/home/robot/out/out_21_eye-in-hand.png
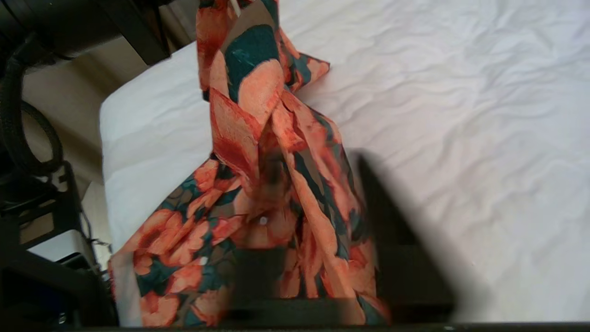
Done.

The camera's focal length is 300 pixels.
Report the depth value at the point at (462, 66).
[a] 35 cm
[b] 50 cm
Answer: [b] 50 cm
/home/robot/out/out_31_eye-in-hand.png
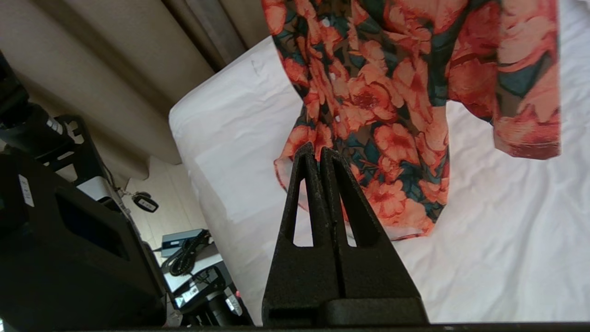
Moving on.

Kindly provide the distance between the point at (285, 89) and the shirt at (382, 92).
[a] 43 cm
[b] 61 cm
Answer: [a] 43 cm
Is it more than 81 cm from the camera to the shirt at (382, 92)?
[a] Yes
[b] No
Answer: [b] No
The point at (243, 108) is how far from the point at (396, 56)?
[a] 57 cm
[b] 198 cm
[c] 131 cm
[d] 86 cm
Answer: [a] 57 cm
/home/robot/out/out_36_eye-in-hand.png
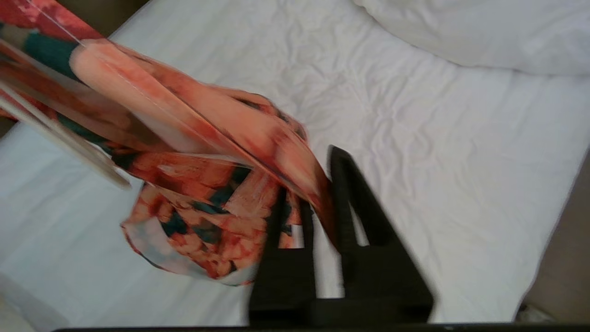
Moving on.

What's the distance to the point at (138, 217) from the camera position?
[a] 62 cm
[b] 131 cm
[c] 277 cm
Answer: [a] 62 cm
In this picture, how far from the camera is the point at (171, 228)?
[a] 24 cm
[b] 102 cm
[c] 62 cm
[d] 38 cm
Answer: [c] 62 cm
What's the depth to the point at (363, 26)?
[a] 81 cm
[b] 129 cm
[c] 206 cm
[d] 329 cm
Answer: [a] 81 cm
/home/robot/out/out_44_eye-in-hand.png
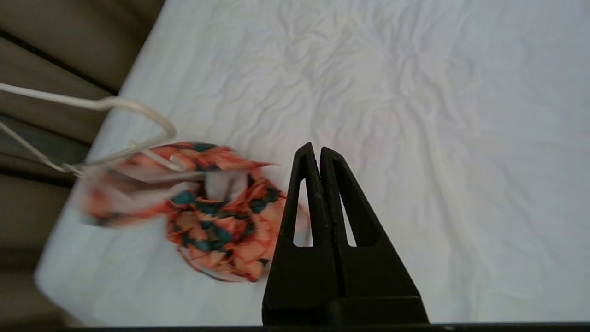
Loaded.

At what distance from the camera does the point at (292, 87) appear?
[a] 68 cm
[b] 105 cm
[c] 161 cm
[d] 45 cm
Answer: [a] 68 cm
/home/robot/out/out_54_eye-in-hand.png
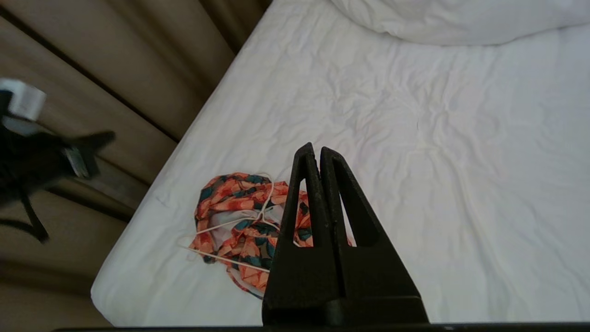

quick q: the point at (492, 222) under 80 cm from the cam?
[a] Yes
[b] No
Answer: [a] Yes
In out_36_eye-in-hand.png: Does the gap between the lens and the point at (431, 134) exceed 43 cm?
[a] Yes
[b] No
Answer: [a] Yes
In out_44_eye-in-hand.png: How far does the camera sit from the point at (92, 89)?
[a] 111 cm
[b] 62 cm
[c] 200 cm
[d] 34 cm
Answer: [a] 111 cm
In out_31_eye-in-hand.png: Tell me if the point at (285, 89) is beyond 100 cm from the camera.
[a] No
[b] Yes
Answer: [a] No
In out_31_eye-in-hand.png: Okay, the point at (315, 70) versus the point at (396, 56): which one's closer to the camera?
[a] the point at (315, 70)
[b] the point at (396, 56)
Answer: [b] the point at (396, 56)
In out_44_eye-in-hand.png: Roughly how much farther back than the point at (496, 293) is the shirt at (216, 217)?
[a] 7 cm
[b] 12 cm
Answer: [b] 12 cm
